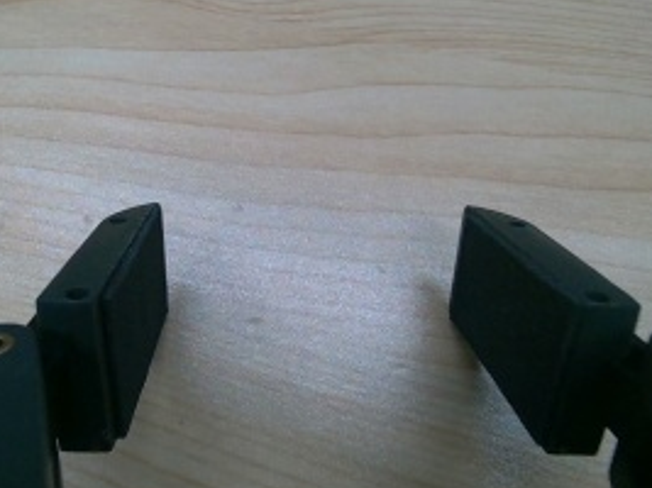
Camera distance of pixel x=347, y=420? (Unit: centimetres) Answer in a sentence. From where the picture was taken, pixel x=347, y=420 is about 9.9 centimetres away.
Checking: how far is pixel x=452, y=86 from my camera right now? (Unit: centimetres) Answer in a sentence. Looking through the camera, pixel x=452, y=86 is about 13.9 centimetres away.
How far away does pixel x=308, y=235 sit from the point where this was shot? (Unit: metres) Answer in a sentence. The z-distance from the camera to pixel x=308, y=235 is 0.115 metres.
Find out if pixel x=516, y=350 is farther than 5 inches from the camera No.
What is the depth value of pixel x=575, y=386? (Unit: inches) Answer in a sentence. From where the picture was taken, pixel x=575, y=386 is about 2.8 inches away.
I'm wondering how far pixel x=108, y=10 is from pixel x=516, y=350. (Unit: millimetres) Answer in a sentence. The estimated distance from pixel x=108, y=10 to pixel x=516, y=350 is 135 millimetres.
